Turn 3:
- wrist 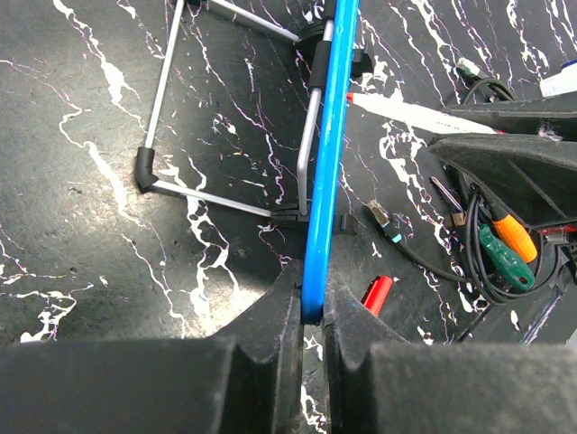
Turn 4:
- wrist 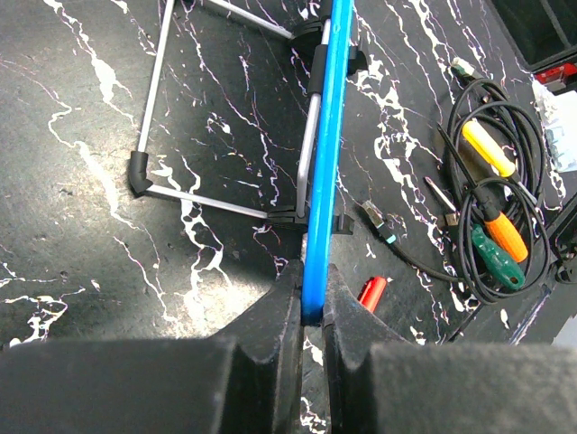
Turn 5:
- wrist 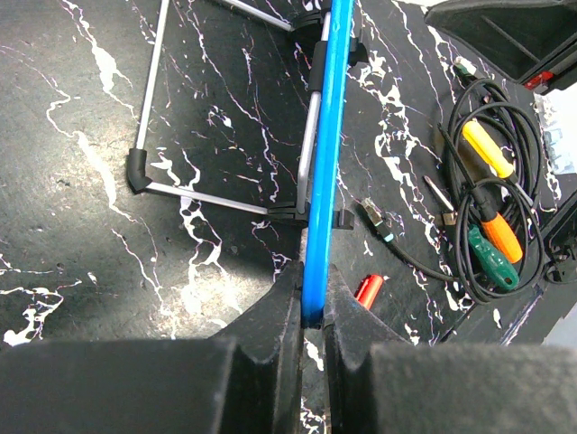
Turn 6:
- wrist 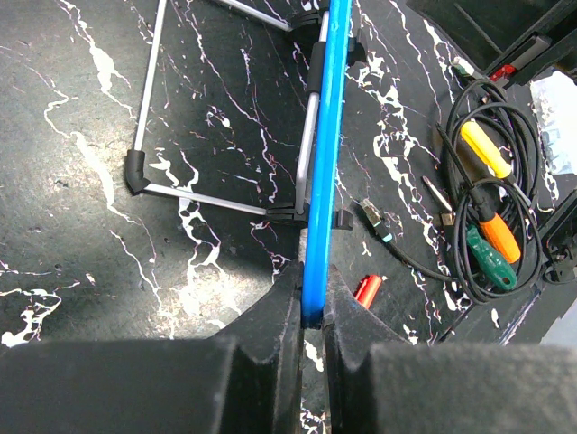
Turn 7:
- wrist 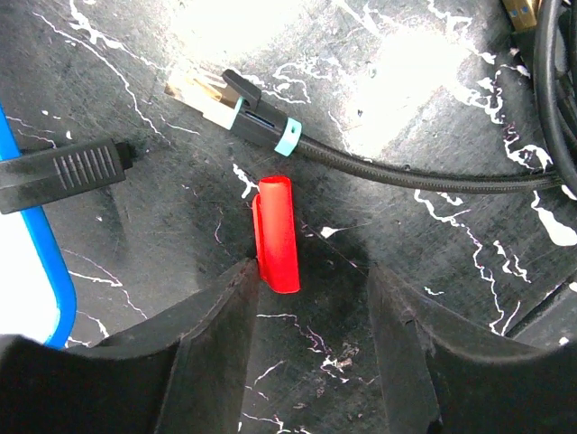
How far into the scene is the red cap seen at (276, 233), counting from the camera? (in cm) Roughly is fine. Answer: 14 cm.
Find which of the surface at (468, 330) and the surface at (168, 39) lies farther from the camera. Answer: The surface at (168, 39).
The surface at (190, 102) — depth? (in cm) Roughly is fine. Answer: 12 cm.
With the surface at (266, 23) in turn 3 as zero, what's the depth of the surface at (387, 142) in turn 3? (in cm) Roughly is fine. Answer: 5 cm.
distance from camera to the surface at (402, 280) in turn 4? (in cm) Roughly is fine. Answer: 37 cm.
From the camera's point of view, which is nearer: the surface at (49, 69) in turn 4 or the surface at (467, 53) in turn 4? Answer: The surface at (49, 69) in turn 4.
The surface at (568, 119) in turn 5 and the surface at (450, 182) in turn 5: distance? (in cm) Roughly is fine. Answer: 27 cm.
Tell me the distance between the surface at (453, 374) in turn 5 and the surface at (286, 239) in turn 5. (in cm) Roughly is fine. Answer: 27 cm.
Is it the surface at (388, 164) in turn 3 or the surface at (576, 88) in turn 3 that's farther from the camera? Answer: The surface at (576, 88) in turn 3.
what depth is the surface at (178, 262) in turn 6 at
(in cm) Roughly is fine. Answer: 27 cm.
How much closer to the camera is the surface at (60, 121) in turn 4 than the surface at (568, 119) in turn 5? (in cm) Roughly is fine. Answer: 26 cm.
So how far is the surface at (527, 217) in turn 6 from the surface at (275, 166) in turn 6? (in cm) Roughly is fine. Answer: 34 cm.
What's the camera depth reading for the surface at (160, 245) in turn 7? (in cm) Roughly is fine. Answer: 15 cm.
